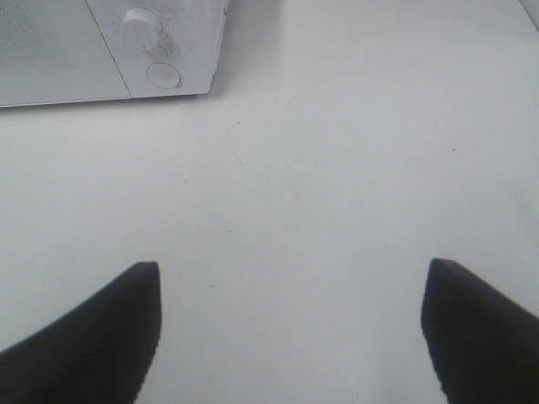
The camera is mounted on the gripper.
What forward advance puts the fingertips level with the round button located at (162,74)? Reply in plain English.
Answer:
It's 16.2 in.
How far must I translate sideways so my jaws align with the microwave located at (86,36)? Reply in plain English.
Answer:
Around 7.9 in left.
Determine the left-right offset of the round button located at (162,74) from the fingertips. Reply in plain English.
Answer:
I'd say 5.3 in left.
